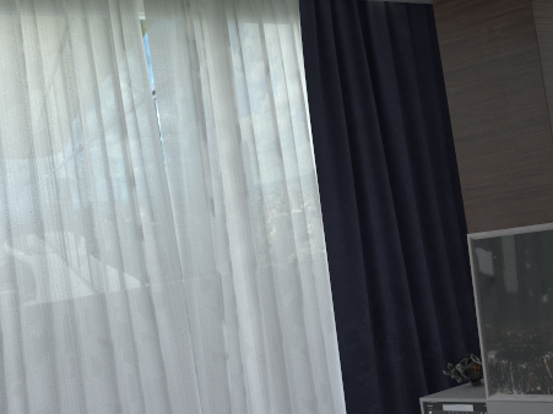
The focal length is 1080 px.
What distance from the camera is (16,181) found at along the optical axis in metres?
4.61

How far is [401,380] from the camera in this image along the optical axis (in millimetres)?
5882

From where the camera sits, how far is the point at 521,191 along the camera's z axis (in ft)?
14.2

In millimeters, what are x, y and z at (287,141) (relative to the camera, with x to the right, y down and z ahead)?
(58, -338, 5567)

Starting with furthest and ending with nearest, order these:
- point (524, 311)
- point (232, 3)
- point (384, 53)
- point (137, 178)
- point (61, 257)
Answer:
1. point (384, 53)
2. point (232, 3)
3. point (137, 178)
4. point (61, 257)
5. point (524, 311)

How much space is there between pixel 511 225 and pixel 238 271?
148 centimetres

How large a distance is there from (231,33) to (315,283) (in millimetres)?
1338

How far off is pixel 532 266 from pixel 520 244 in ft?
0.35

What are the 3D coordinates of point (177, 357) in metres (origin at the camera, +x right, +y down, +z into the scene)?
(-0.45, 0.69, 4.98)

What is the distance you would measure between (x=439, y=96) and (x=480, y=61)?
195 centimetres

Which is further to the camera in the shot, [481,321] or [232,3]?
[232,3]

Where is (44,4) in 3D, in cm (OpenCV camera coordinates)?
(-102, -89, 479)

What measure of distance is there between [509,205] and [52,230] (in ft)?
6.33

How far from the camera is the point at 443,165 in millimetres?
6261

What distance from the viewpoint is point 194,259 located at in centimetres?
515

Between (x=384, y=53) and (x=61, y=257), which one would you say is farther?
(x=384, y=53)

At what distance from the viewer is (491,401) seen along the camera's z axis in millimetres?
4489

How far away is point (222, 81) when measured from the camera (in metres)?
5.32

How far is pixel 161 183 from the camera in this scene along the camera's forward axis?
503 centimetres

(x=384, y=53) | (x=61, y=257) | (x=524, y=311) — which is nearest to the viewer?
(x=524, y=311)

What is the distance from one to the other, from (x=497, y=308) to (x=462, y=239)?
192 centimetres

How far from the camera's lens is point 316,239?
5.62m

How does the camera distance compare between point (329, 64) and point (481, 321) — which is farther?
point (329, 64)
